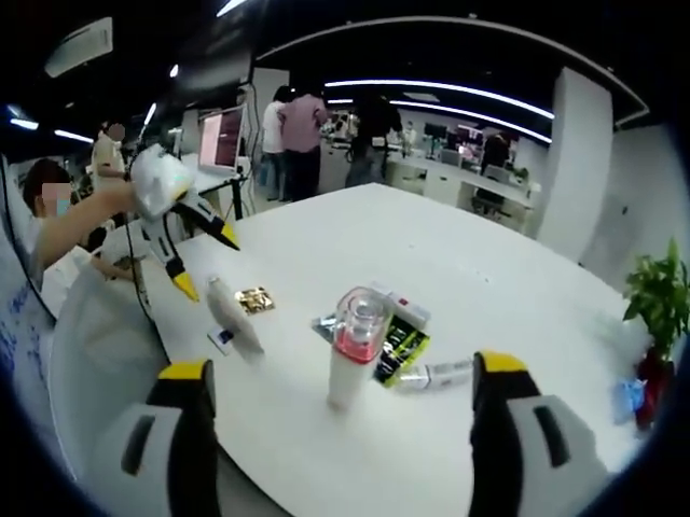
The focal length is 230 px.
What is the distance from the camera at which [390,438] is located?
0.643ft

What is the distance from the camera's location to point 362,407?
0.23m

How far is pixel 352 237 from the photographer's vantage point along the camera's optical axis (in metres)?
0.61

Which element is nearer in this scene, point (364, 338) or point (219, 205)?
point (364, 338)

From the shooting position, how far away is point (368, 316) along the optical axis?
16.1cm

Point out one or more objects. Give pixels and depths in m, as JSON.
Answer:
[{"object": "upright red-collared bottle", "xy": [353, 347], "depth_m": 0.169}]

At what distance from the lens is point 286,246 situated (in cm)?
55.5

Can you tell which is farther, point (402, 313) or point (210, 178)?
point (210, 178)

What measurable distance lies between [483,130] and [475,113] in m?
0.50

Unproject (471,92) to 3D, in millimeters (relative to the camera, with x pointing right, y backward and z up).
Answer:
(2576, -3087, 3330)

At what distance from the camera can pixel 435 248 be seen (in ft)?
1.97

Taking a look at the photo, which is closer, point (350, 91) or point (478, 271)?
point (478, 271)

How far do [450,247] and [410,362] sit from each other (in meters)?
0.43

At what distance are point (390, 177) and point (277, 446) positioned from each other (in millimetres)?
3269

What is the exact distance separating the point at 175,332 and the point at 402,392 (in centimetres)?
36.5

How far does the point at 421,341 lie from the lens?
1.064ft

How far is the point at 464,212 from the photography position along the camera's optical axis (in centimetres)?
92.7

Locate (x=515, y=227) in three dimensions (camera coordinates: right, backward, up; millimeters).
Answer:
(2524, -2599, 437)
